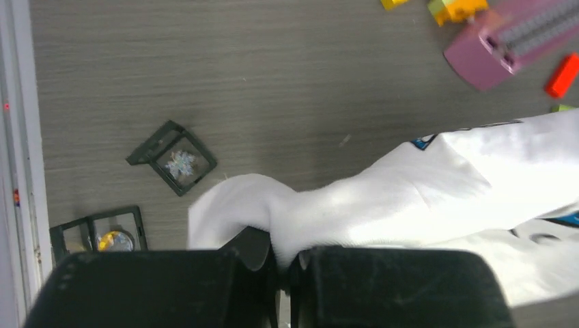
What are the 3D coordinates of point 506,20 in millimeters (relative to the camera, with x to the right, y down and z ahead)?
(289, -192, 387)

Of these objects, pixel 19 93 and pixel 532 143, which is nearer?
pixel 532 143

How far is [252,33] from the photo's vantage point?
0.440 metres

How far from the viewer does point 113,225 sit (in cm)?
40.7

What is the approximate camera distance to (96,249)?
0.401 meters

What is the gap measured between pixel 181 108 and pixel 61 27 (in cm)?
19.7

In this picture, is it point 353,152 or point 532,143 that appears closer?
point 532,143

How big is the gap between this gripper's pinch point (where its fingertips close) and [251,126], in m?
0.303

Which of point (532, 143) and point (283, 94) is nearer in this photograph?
point (532, 143)

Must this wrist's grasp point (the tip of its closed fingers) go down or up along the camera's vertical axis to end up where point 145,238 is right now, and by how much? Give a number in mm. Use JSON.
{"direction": "down", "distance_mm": 86}

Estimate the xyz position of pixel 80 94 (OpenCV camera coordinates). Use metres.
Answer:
(-0.293, -0.098, 0.408)

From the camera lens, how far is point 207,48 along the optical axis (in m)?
0.431

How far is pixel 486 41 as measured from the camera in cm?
41.6

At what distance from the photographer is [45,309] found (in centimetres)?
3.0

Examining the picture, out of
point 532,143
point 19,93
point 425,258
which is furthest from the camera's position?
point 19,93

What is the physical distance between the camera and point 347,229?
10.6cm

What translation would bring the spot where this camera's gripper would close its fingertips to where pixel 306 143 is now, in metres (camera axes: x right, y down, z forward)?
(0.030, -0.051, 0.299)

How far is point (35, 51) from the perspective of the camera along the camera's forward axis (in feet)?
1.318

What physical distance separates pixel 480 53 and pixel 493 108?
10.9cm

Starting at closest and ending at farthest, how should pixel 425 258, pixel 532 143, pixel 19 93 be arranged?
1. pixel 425 258
2. pixel 532 143
3. pixel 19 93

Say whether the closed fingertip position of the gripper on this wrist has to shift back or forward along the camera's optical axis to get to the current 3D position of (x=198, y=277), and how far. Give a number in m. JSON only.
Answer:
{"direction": "back", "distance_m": 0.114}

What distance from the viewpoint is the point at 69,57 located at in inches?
16.03

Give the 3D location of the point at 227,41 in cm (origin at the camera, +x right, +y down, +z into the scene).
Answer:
(-9.1, -18.3, 43.5)

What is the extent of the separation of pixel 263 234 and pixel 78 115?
17.15 inches

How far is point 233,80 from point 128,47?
15.5 cm

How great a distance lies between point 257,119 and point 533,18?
14.75 inches

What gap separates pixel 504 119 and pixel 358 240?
52.0 centimetres
